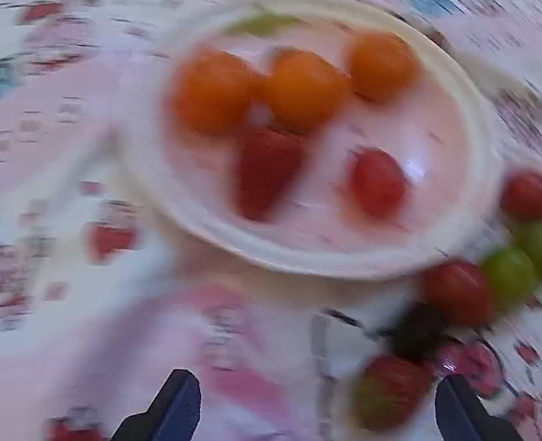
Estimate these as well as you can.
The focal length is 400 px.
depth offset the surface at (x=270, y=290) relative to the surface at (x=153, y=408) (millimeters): 74
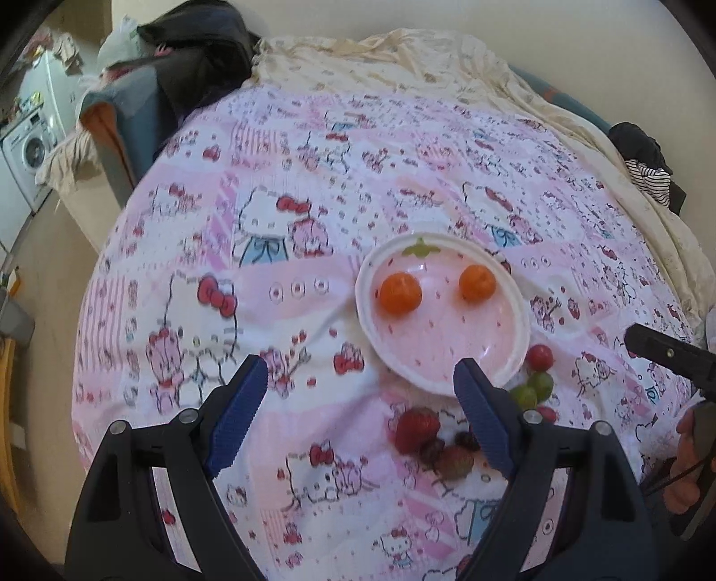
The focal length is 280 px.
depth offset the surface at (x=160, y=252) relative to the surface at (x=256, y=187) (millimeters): -99
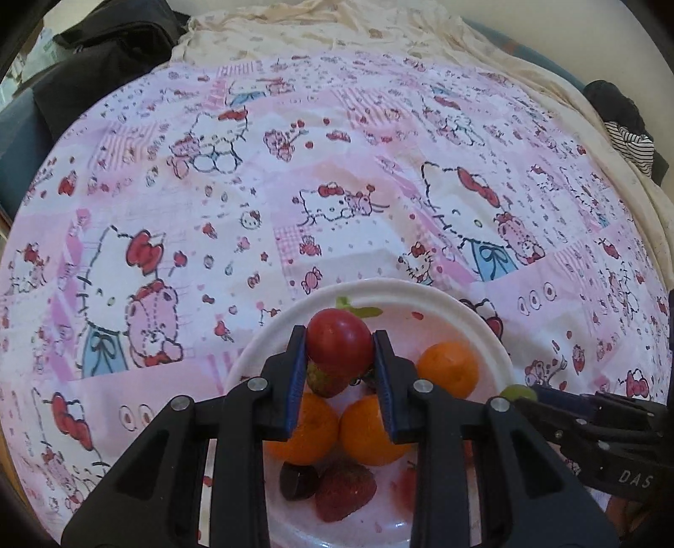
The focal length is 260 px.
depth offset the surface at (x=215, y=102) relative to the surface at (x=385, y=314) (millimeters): 113
